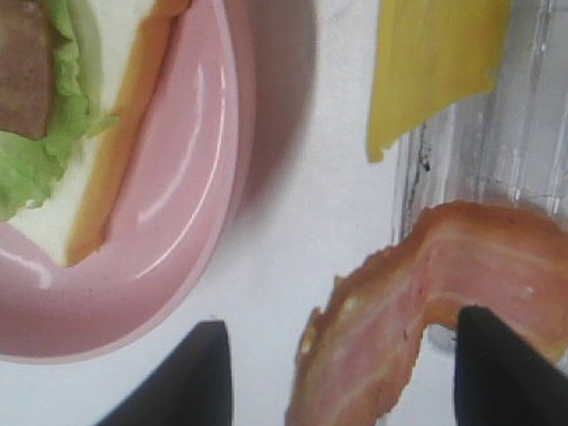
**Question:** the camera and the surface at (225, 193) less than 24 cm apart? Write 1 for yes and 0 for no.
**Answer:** 1

